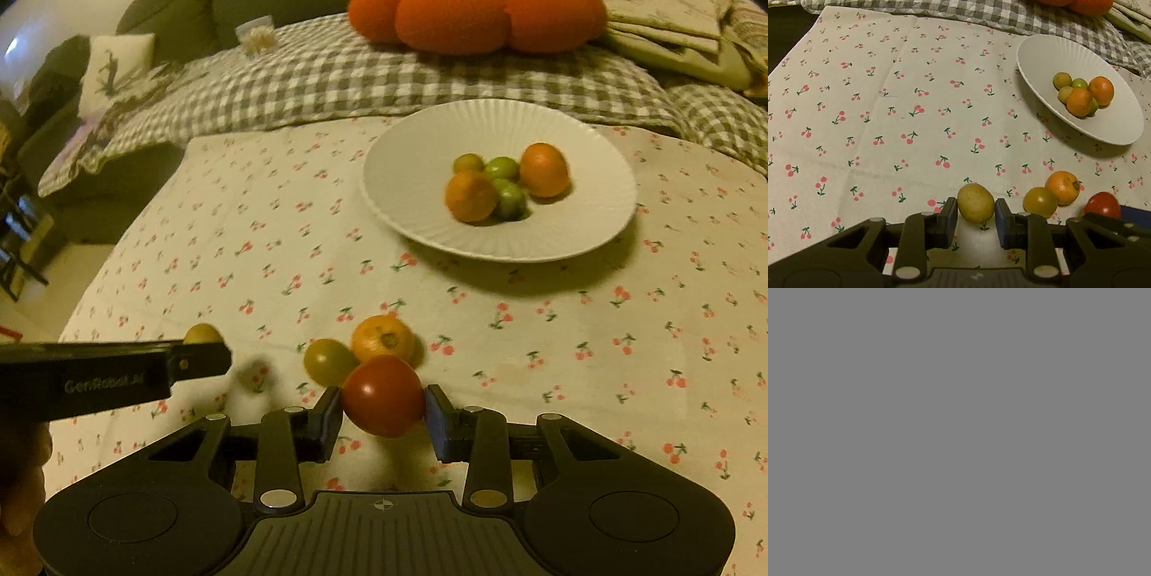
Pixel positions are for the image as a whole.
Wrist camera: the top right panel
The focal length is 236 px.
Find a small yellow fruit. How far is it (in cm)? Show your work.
Position in the image: (975, 203)
Endpoints: (968, 222), (982, 185)
Size in the image = sqrt((982 - 968)^2 + (222 - 185)^2) = 40 px
Physical size ≈ 2.6 cm
Distance from the camera = focal length * physical size / size in the image = 236 * 2.6 / 40 = 15.3 cm
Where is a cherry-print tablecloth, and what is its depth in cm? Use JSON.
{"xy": [885, 125], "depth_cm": 23.6}
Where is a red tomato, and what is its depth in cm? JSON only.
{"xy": [1103, 205], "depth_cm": 17.8}
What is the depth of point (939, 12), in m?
0.36
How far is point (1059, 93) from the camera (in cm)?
30.8
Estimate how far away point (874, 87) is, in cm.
26.0
